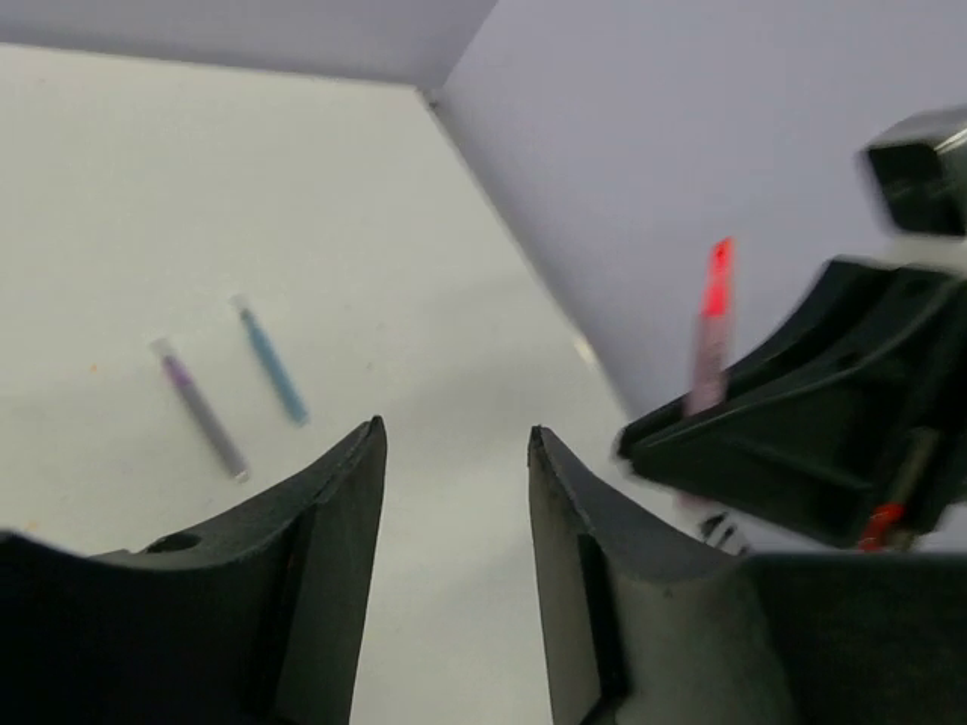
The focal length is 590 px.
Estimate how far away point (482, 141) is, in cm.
84.4
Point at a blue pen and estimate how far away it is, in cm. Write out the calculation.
Position in the image: (269, 360)
Edge pixels: (235, 296), (304, 424)
Apparent size = √((304 − 235)² + (424 − 296)²) = 145 px
Actual size ≈ 12.3 cm
Depth = focal length × actual size ÷ apparent size = 590 × 12.3 ÷ 145 = 50.0 cm
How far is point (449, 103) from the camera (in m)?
0.86
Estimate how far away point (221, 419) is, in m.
0.43
